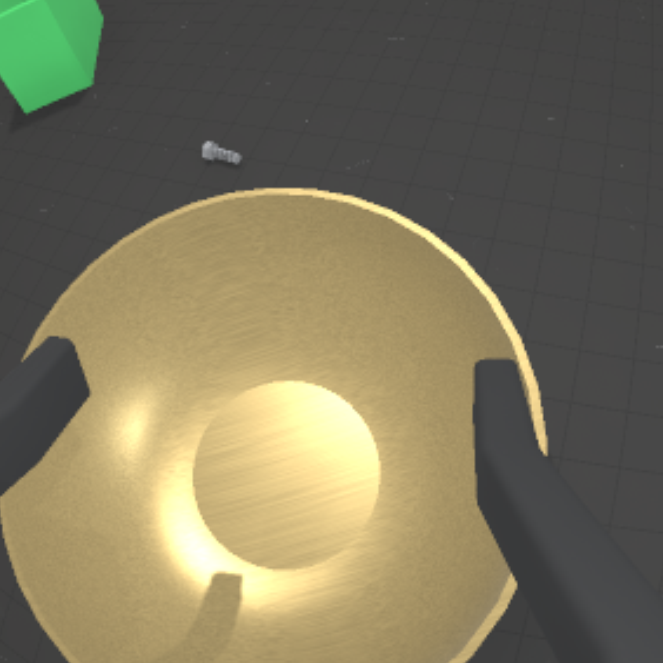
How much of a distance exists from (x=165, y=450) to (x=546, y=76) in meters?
0.279

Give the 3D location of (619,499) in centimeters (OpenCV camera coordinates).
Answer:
(10.5, 6.8, 20.3)

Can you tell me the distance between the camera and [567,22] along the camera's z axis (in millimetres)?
316

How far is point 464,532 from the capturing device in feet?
0.633

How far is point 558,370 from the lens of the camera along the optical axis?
23.0cm

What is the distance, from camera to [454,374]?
8.48 inches

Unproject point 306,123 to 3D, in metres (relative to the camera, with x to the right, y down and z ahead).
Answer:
(-0.016, -0.115, 0.320)

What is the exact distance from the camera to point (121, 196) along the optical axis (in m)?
0.328

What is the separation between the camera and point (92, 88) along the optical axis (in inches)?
15.19

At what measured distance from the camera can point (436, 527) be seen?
20.4 cm

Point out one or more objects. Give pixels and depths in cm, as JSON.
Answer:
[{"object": "bolt", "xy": [219, 153], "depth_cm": 31.5}, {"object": "bin", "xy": [41, 29], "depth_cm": 33.7}, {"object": "bowl", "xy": [269, 471], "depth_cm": 23.7}]

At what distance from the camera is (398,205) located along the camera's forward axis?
0.926ft
